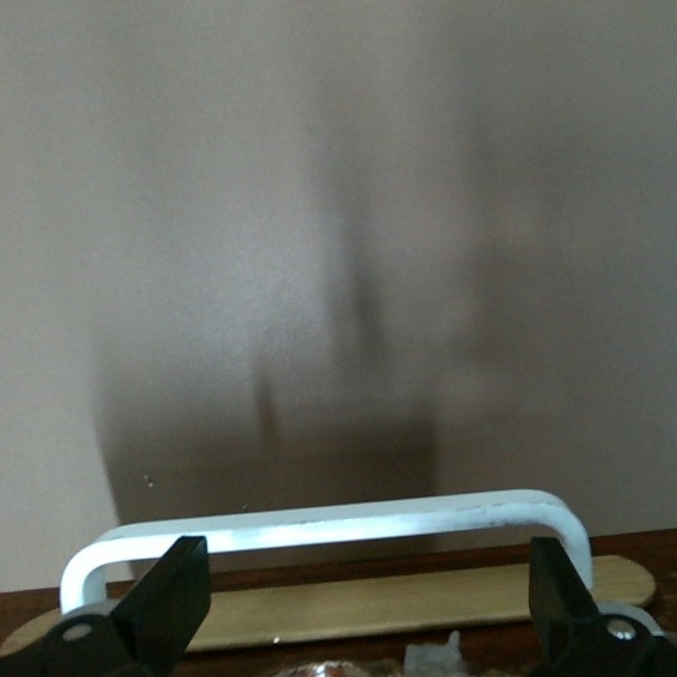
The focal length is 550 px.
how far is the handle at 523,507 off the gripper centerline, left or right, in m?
That's 0.048 m right.
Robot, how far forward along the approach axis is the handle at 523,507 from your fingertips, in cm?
0.8 cm from the fingertips.
